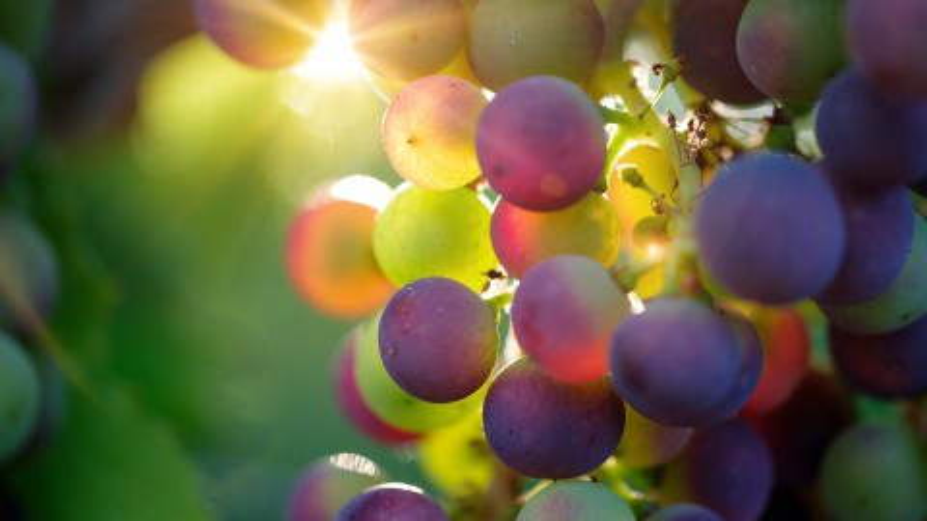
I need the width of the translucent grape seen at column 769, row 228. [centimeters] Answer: 1.5 cm
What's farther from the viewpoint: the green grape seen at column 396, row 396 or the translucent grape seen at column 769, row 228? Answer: The green grape
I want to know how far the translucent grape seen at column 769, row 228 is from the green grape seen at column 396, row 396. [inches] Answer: 2.6 in
